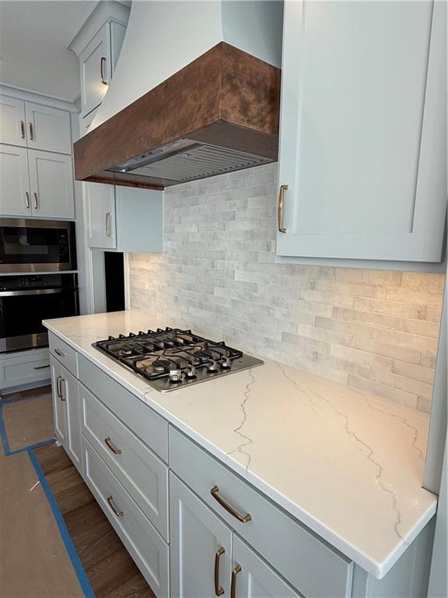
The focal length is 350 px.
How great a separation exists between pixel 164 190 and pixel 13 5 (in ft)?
3.74

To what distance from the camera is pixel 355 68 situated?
831mm

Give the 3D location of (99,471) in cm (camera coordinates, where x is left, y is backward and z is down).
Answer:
(61, -172, 85)

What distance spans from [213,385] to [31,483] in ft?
5.12

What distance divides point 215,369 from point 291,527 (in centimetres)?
71

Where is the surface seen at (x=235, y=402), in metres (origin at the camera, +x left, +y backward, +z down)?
(-0.04, -1.15, 0.34)

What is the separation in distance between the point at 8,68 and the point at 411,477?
10.9ft

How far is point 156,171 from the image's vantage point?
1.78 metres

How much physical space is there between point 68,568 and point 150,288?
1610 millimetres

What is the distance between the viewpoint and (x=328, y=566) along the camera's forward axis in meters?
0.68

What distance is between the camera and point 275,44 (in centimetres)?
116

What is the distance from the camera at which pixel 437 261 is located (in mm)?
716

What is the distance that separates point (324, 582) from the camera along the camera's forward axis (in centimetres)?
69

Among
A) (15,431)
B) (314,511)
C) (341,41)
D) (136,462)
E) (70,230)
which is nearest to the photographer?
(314,511)

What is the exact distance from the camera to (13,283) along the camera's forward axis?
3084 mm

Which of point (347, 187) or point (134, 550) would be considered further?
point (134, 550)

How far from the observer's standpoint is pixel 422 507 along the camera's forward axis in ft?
2.34

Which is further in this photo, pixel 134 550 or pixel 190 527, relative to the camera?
pixel 134 550

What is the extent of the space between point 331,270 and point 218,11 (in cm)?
92

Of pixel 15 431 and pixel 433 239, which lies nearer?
pixel 433 239

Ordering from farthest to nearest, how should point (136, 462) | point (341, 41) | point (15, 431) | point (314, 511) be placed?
point (15, 431) → point (136, 462) → point (341, 41) → point (314, 511)

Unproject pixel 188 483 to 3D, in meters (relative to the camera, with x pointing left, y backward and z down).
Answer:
(0.11, -1.05, 0.56)

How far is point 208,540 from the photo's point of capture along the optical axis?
1002 millimetres
